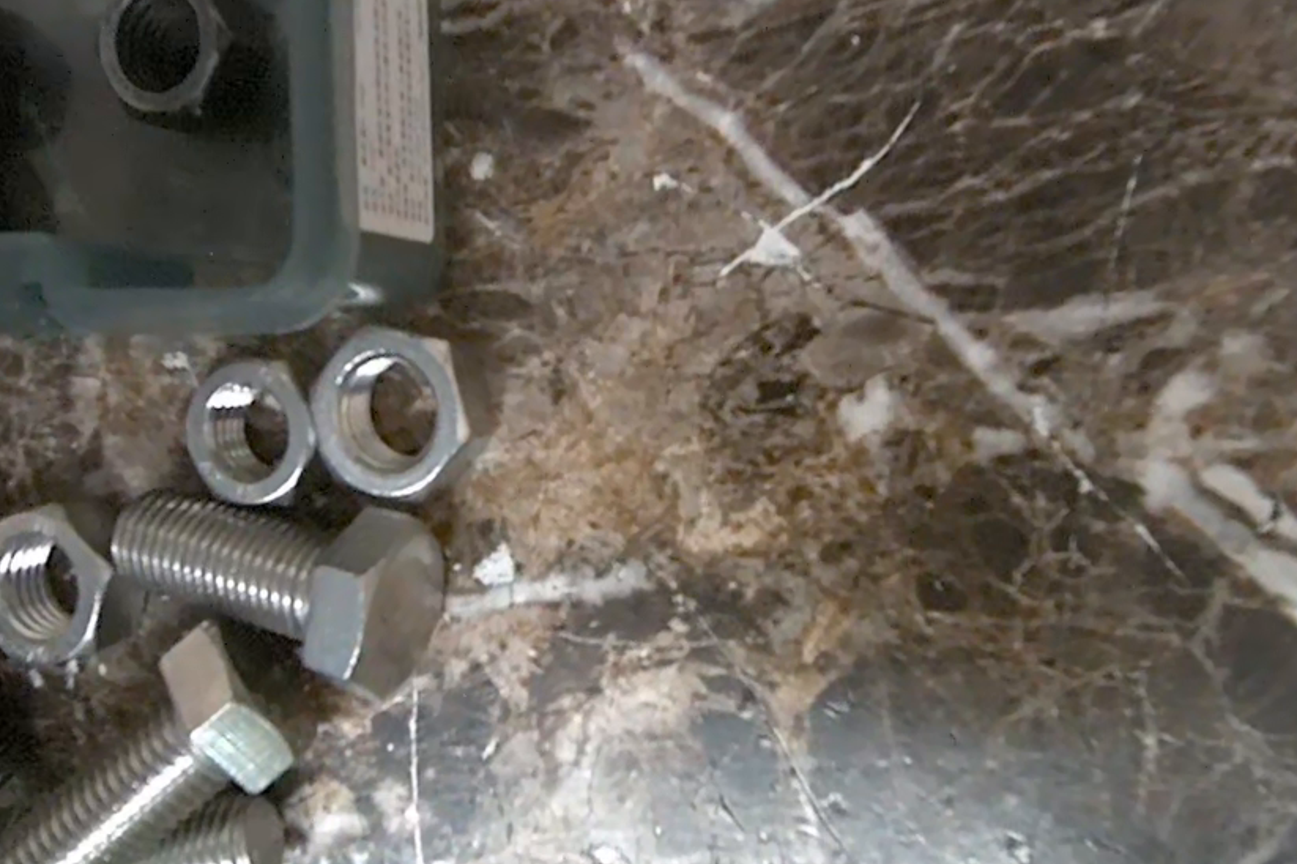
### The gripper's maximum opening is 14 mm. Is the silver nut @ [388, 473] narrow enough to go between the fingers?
No

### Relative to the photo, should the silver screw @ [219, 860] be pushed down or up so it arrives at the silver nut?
Up

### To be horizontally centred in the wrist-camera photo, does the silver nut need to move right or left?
Right

